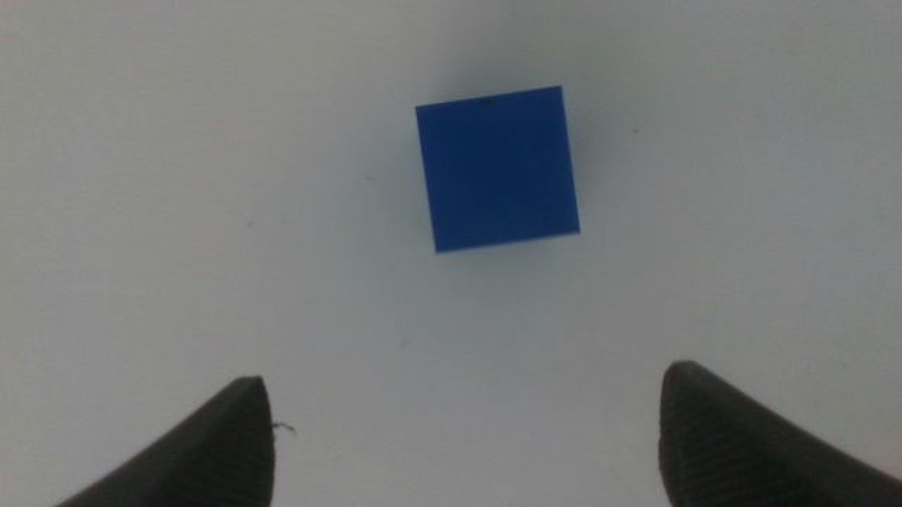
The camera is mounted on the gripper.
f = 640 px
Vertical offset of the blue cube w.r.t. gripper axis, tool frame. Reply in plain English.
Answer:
I'd say 2.7 centimeters up.
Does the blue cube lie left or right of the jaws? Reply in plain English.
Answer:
My answer: right.
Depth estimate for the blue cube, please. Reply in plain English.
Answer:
Close to 21.6 centimeters.
